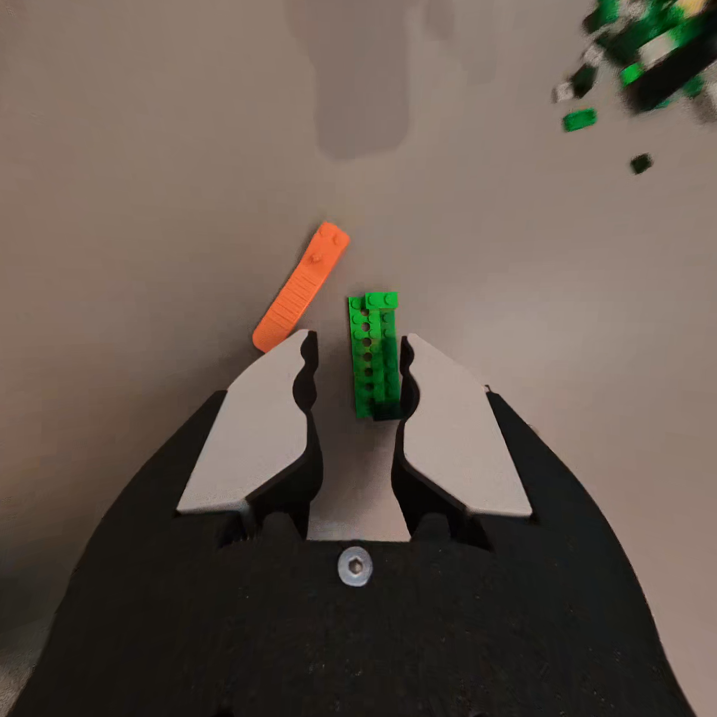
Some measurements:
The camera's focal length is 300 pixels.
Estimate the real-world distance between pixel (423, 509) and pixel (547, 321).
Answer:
143 millimeters
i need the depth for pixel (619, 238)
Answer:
168 millimeters
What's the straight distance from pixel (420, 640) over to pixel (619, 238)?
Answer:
214 millimeters
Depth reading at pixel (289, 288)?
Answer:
154 millimeters
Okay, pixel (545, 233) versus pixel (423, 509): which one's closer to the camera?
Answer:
pixel (423, 509)
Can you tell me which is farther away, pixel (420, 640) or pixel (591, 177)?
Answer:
pixel (591, 177)
